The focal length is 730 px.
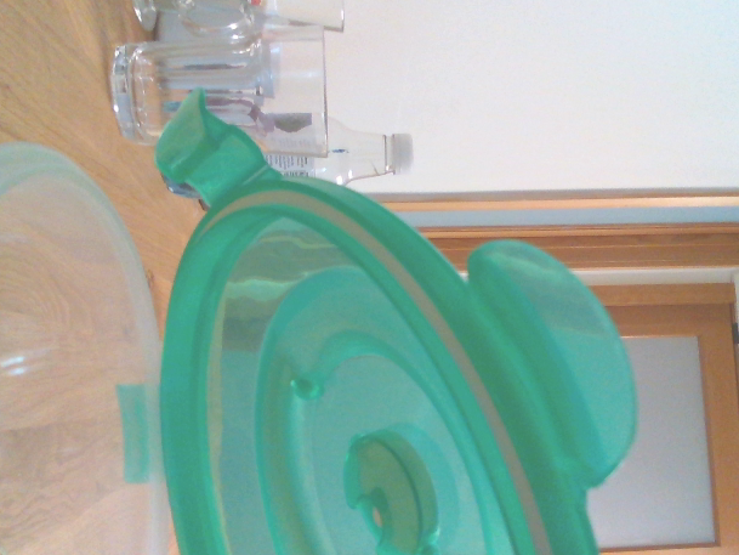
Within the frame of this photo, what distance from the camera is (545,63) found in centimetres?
92.6

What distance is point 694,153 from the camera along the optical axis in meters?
1.135

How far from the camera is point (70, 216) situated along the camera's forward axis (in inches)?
16.23

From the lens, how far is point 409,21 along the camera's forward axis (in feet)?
2.791

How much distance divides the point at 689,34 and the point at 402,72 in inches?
13.61

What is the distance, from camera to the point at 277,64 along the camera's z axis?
473mm

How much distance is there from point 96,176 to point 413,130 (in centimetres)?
65.6

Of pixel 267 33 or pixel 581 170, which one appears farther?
pixel 581 170

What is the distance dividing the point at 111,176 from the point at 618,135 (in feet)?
2.676

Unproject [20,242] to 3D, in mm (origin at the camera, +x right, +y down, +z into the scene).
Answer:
(-165, -17, 350)

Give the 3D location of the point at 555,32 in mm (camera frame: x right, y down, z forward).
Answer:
(220, -291, 877)

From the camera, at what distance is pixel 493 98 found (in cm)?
98.6

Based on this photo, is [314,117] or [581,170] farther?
[581,170]

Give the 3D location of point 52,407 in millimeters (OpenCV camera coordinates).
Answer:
(-163, 67, 382)

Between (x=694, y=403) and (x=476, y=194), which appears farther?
(x=694, y=403)

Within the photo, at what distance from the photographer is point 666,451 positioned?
89.35 inches

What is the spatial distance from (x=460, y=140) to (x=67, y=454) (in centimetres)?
80.0

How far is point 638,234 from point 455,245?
0.516 metres

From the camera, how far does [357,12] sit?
835 millimetres

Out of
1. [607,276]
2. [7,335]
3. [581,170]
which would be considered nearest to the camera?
[7,335]

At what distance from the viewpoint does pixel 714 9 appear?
0.846 meters

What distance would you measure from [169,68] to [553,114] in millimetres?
678

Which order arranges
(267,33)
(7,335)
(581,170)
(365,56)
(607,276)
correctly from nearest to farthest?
(7,335) → (267,33) → (365,56) → (581,170) → (607,276)
